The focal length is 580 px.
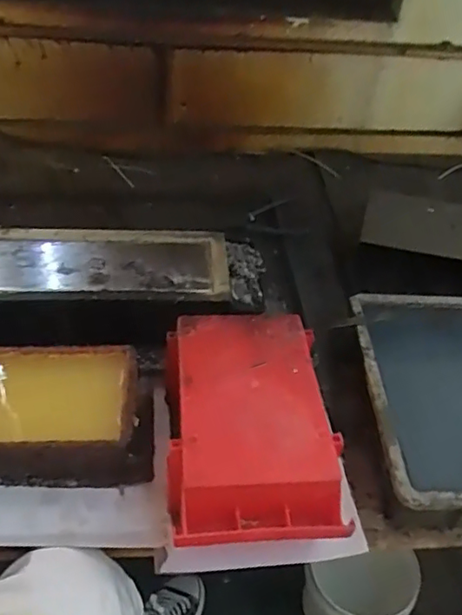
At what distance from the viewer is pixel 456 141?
122.0 centimetres

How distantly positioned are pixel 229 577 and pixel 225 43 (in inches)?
44.23

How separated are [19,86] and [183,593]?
39.42 inches

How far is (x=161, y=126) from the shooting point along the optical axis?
120.5cm

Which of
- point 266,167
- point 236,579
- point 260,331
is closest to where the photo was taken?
point 260,331

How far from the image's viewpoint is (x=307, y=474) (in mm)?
486

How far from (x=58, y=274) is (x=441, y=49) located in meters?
0.849

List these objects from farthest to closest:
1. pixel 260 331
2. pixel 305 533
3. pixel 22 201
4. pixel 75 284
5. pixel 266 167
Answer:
pixel 266 167, pixel 22 201, pixel 75 284, pixel 260 331, pixel 305 533

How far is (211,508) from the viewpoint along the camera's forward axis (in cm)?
49.0

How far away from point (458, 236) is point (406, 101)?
0.423 meters

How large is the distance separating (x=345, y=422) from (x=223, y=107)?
0.709 m

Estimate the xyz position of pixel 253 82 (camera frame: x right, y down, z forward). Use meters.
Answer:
(0.043, -0.429, 1.132)

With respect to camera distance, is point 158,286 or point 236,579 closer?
point 158,286

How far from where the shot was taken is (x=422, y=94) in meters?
1.170

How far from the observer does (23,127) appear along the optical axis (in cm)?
115.4

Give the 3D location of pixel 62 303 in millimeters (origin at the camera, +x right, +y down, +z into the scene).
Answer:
(-199, -5, 686)

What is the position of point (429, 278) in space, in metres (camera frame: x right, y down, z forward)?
(0.284, -0.042, 0.835)

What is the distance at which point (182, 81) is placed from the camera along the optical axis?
112.3cm

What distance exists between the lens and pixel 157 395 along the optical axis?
0.684m

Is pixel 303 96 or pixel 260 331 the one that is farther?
pixel 303 96

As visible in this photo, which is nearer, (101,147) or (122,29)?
(122,29)

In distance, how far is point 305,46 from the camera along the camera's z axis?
3.593 feet

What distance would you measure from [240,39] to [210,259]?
533mm
